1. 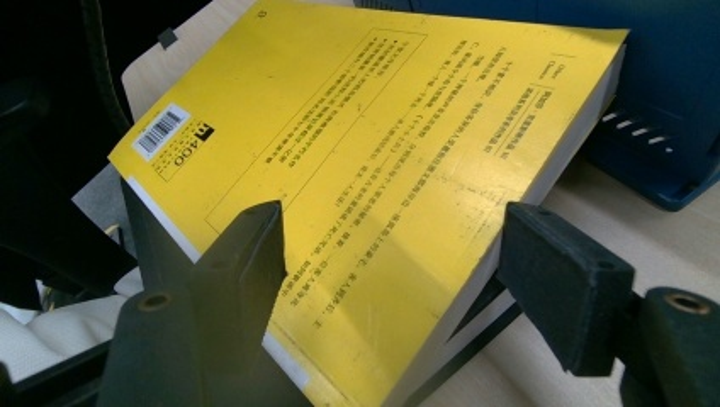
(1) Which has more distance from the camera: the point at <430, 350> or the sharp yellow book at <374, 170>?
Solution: the sharp yellow book at <374, 170>
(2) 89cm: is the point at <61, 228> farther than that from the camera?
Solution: no
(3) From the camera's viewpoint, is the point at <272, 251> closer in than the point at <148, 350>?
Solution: no
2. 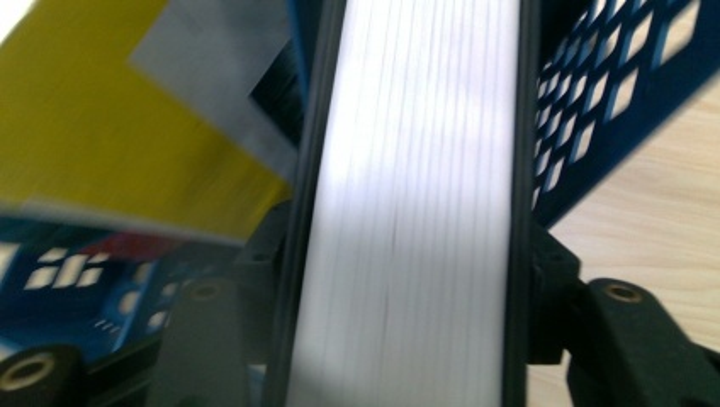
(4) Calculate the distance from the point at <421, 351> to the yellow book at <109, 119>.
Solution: 8.8cm
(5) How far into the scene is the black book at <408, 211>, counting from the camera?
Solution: 6.7cm
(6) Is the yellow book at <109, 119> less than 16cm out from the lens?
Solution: yes
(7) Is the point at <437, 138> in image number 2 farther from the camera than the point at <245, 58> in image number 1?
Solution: no
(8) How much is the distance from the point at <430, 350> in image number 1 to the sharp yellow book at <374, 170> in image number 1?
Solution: 6.6cm
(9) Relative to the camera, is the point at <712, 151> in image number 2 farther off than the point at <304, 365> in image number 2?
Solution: yes
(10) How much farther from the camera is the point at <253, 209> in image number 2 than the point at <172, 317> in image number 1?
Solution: 12.1cm
